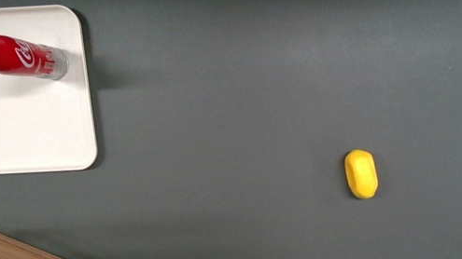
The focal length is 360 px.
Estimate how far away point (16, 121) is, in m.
0.599
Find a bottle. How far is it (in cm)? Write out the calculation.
Pixel: (19, 58)
Edges: (17, 74), (21, 39)
Size in the image = sqrt((21 - 17)^2 + (74 - 39)^2) = 35 px
True size: about 4.9 cm
Depth = focal length * true size / size in the image = 360 * 4.9 / 35 = 50.4 cm
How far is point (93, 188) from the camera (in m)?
0.619
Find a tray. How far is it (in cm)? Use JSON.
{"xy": [26, 134], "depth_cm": 60.3}
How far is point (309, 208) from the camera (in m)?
0.623
